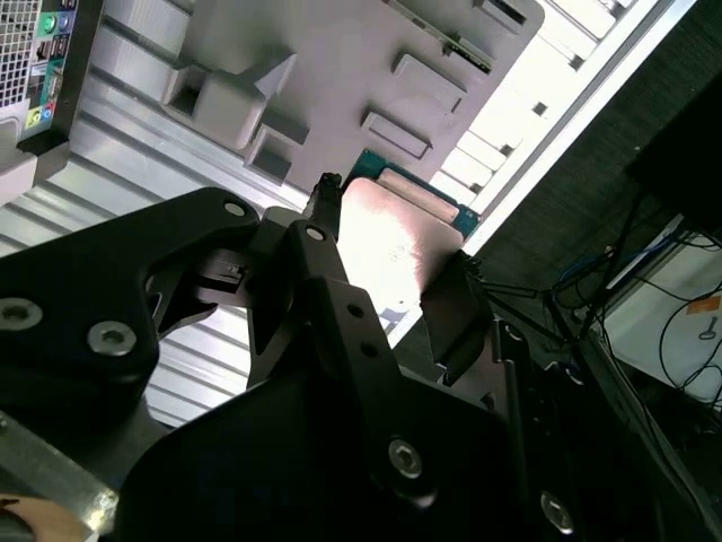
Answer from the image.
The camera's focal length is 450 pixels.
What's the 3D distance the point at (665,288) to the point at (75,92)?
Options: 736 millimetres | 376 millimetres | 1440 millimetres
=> 1440 millimetres
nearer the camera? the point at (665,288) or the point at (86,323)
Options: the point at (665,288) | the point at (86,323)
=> the point at (86,323)
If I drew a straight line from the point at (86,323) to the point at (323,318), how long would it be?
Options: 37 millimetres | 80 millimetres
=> 37 millimetres
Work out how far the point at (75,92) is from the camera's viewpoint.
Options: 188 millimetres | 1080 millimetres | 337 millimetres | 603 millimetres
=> 337 millimetres
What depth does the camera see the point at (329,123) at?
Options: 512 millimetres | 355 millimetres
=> 355 millimetres
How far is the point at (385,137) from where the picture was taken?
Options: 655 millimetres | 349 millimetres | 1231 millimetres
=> 349 millimetres
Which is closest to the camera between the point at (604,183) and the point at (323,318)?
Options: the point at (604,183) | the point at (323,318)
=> the point at (323,318)
